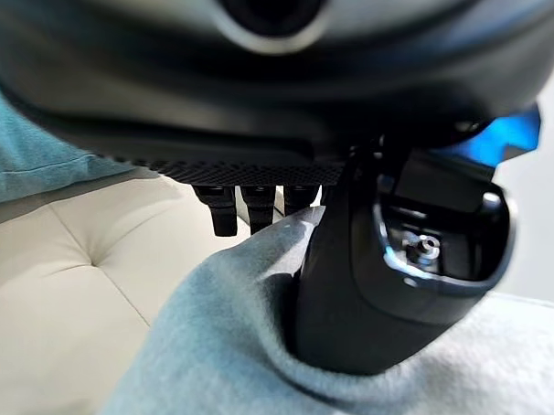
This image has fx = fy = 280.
From the lens, the point at (301, 175) is about 8.7 centimetres away.
From the lens, the point at (285, 400) is about 6.6 centimetres away.
From the lens, the point at (184, 126) is about 6.3 centimetres away.
From the lens, the point at (202, 394) is about 6.7 centimetres away.
